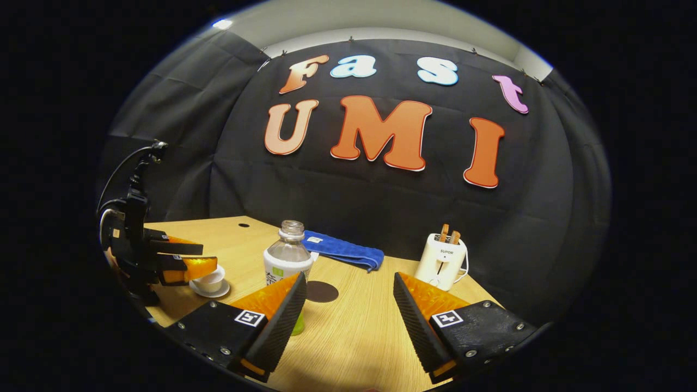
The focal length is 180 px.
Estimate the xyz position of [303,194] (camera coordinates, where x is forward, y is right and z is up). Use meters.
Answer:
(0.700, -0.194, 0.029)

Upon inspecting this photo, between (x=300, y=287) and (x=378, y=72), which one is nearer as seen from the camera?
(x=300, y=287)

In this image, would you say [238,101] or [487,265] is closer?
[487,265]

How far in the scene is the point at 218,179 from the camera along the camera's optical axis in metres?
0.837

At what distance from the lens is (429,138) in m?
0.543

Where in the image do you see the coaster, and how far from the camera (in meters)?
[321,292], 0.356 meters

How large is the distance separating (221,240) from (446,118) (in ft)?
3.151

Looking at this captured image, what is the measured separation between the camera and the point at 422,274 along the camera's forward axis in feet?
1.362

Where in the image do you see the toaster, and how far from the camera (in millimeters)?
[441, 262], 383 millimeters

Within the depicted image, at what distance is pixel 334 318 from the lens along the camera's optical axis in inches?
10.41

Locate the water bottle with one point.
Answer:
[286,256]

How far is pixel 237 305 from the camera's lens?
72 millimetres

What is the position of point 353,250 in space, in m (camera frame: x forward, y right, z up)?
(0.581, 0.011, -0.196)

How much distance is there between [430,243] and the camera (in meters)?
0.420

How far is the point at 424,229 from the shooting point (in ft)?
1.904

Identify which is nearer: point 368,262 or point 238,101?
point 368,262

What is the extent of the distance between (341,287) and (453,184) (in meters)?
0.514

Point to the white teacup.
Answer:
(209, 282)

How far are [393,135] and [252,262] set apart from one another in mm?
657

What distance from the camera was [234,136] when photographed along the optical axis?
0.801 metres

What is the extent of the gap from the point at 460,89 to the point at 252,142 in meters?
1.045

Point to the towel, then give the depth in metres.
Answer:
(342, 250), 0.571 metres
